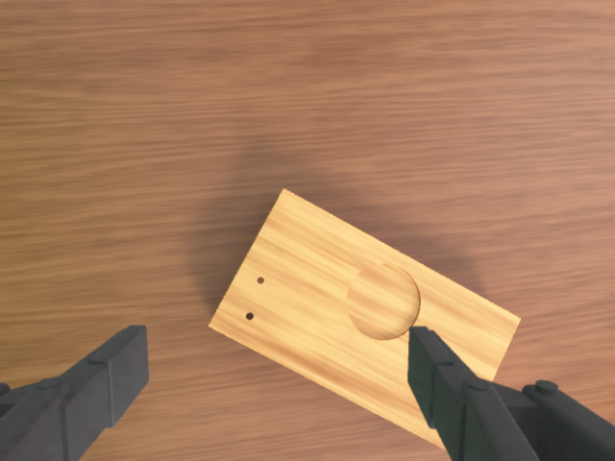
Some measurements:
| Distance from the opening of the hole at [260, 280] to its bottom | 0.4 centimeters |
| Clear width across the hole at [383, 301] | 5.1 centimeters |
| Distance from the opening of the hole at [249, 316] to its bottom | 0.7 centimeters |
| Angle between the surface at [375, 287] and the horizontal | 0 degrees |
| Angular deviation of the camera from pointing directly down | 7 degrees |
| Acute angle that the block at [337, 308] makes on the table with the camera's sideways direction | 28 degrees |
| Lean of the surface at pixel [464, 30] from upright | 90 degrees |
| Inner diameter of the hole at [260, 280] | 0.5 centimeters |
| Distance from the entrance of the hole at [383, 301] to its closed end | 0.3 centimeters |
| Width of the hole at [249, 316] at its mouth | 0.5 centimeters |
